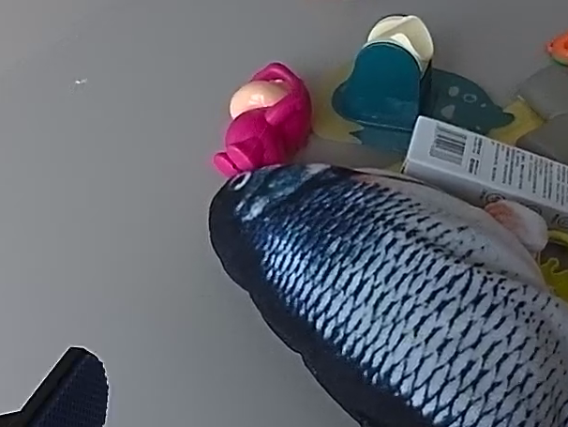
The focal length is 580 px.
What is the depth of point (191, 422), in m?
0.208
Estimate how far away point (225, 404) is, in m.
0.214
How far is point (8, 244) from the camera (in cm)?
25.8
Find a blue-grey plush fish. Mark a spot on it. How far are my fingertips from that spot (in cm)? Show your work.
Where the fingertips would meet: pixel (344, 357), depth ≈ 13.1 cm
Blue-grey plush fish: pixel (427, 321), depth ≈ 17.1 cm
Ahead = object depth − fingertip depth = 17.1 − 13.1 = 4.0 cm
Right of the fingertips ≈ 2.5 cm
Down from the fingertips ≈ 0.0 cm
Straight-line distance = √(ahead² + right² + down²) = √(4.0² + 2.5² + 0.0²) = 4.7 cm
